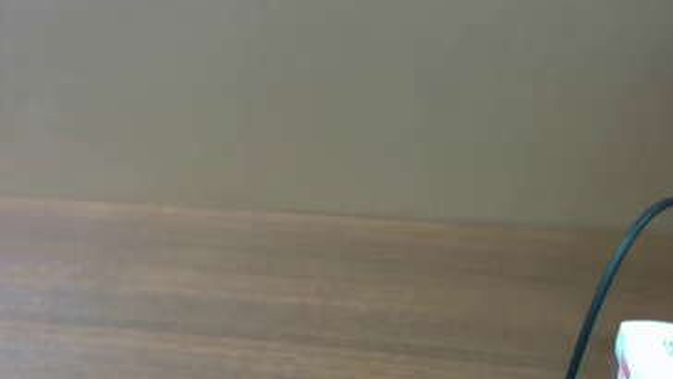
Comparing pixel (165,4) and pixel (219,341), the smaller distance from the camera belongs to pixel (219,341).
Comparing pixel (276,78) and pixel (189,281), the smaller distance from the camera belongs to pixel (189,281).
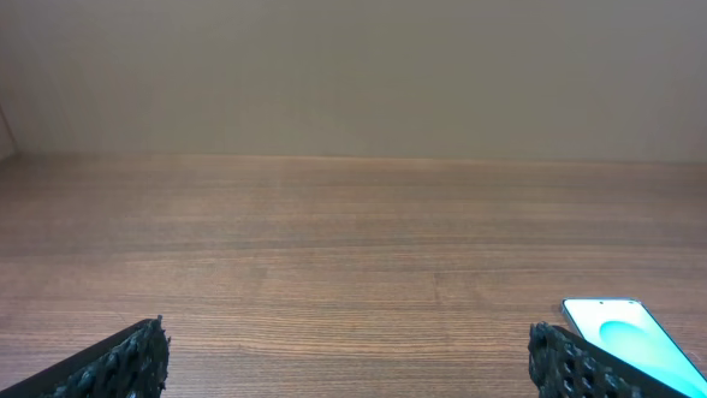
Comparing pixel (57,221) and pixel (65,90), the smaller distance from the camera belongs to pixel (57,221).
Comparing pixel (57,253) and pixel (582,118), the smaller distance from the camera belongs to pixel (57,253).
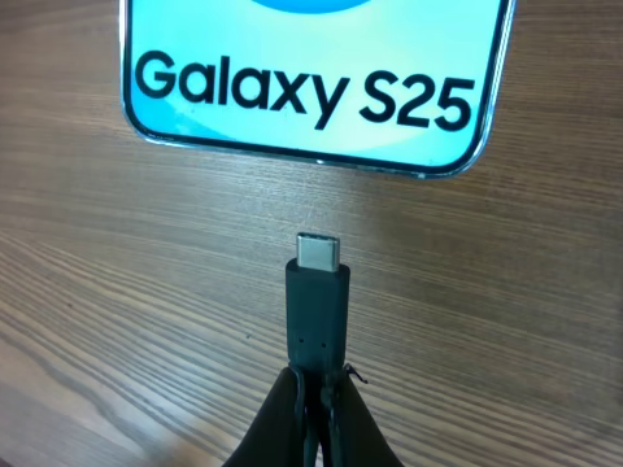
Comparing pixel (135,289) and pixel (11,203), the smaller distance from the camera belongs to pixel (135,289).
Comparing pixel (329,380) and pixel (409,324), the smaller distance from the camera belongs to pixel (329,380).
